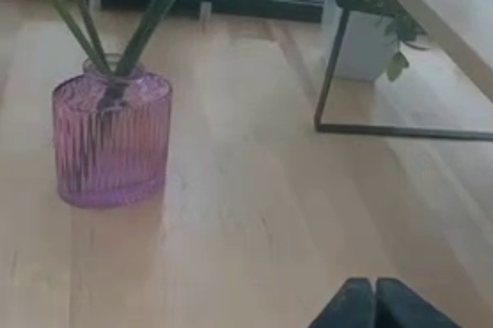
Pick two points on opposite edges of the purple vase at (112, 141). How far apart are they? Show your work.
Real span ≈ 7.5 cm
Edge pixels: (112, 78), (112, 206)
Apparent span = 206 - 78 = 128 px
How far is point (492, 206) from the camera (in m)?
0.438
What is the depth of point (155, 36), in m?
0.529
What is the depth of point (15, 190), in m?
0.335
